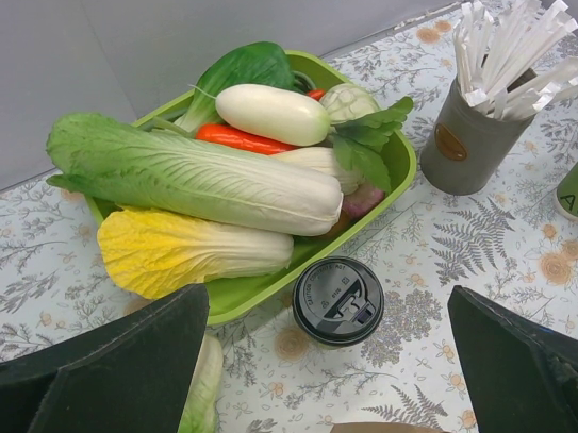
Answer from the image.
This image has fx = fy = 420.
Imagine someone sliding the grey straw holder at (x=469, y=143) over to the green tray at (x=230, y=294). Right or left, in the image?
left

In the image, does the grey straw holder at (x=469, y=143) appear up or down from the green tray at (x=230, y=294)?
up

